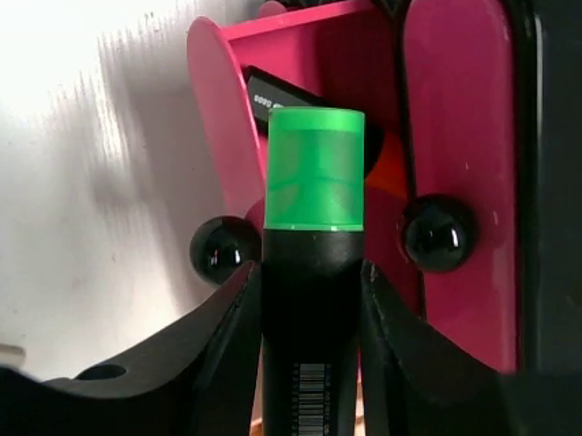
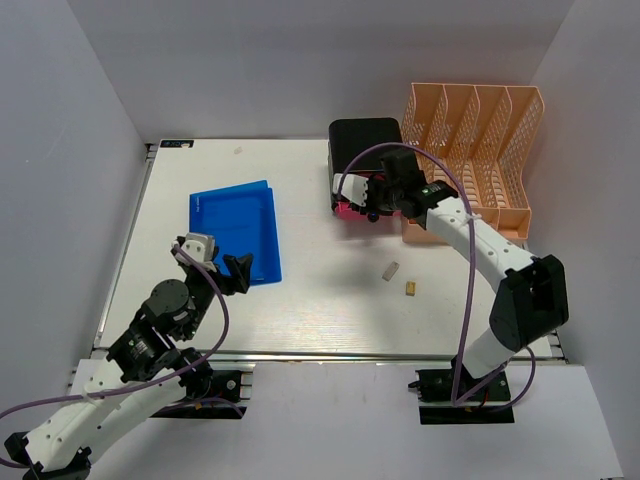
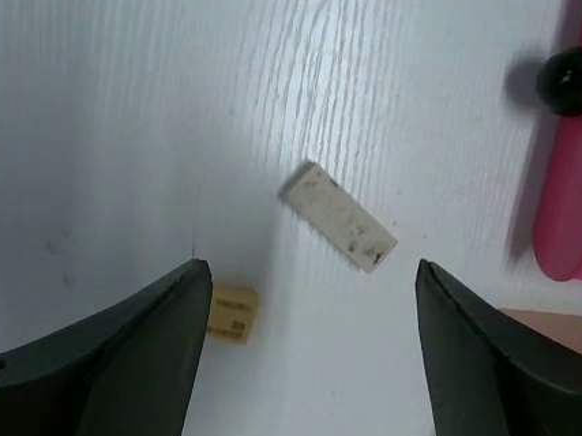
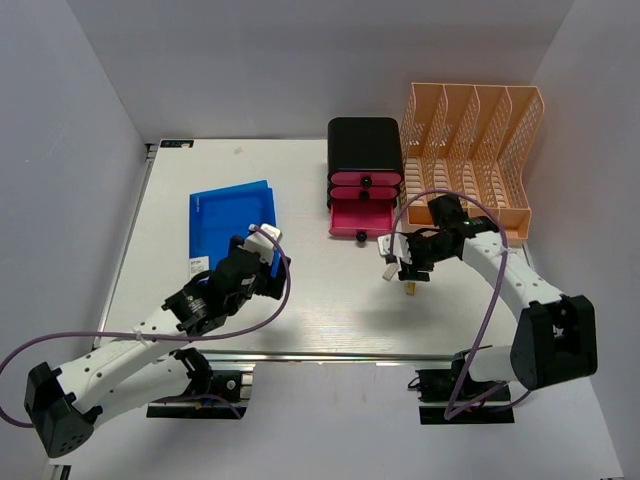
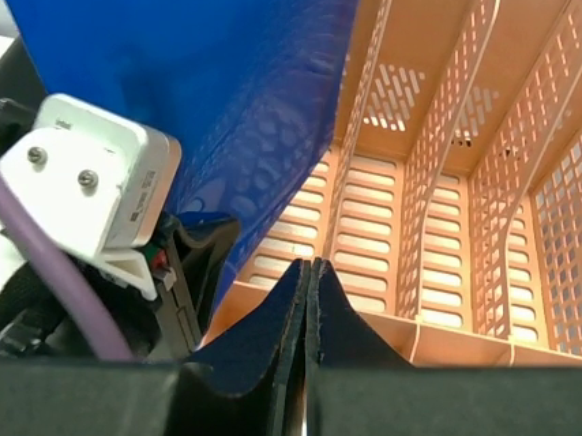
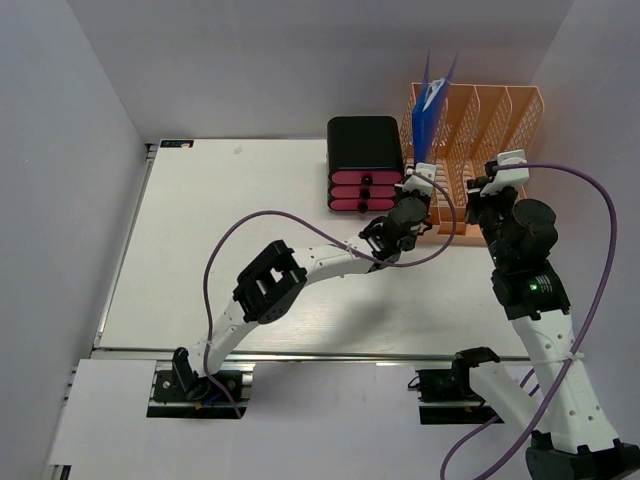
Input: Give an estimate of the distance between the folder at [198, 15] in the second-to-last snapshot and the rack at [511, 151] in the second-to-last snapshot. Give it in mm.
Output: 401
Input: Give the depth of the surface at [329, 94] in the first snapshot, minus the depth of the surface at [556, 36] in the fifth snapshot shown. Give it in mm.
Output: -213
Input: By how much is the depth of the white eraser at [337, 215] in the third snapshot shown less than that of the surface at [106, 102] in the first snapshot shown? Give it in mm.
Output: 39
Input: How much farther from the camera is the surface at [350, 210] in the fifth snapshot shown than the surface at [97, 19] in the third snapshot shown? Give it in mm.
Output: 383
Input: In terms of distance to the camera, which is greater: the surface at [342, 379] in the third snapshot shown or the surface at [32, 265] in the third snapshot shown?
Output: surface at [342, 379] in the third snapshot shown
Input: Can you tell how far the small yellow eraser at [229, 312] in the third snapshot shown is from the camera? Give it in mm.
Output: 233
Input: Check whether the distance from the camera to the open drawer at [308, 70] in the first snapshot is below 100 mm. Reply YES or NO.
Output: NO
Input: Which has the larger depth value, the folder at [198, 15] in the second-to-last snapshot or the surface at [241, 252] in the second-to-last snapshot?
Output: surface at [241, 252] in the second-to-last snapshot
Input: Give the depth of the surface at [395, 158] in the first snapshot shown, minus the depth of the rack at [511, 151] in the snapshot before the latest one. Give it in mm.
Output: -265
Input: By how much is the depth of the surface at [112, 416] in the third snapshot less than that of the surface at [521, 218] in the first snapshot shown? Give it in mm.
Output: 86
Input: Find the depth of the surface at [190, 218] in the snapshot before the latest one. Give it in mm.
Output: 285
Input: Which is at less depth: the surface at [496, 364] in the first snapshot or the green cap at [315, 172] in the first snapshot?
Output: green cap at [315, 172] in the first snapshot
